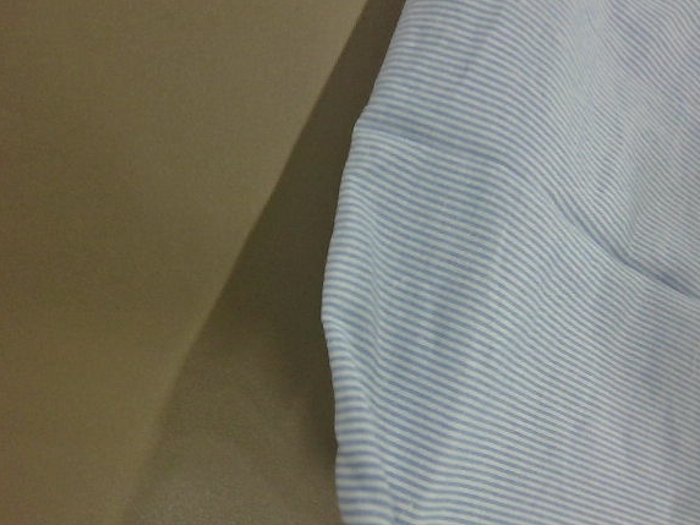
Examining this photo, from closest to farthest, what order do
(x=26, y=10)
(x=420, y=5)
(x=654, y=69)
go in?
(x=26, y=10) → (x=420, y=5) → (x=654, y=69)

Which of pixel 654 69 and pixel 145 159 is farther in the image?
pixel 654 69

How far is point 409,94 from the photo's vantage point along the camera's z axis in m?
0.194

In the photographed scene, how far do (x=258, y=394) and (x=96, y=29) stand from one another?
0.405ft

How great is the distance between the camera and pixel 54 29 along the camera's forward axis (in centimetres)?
16.4

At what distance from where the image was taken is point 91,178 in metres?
0.168

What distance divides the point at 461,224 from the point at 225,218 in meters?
0.081

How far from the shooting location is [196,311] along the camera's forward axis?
180 mm

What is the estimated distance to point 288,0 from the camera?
7.45 inches

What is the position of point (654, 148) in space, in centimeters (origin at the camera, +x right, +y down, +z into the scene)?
(13.0, -4.9, 24.4)

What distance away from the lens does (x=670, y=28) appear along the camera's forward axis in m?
0.245

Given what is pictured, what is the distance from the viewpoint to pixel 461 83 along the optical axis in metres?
0.200

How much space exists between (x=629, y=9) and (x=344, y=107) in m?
0.135

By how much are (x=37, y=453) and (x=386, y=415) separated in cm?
10.5

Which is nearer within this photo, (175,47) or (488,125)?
(175,47)

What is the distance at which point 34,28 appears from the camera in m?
0.162

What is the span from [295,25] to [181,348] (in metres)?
0.113

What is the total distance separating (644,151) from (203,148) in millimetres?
182

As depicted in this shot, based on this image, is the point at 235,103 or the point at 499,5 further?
the point at 499,5

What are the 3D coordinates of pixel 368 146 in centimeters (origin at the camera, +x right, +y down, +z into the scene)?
(0.6, -3.9, 19.0)

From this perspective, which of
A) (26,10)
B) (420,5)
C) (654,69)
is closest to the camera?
(26,10)

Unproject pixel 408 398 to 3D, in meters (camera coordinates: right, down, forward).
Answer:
(0.019, 0.045, 0.190)

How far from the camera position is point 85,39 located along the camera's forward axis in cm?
16.7
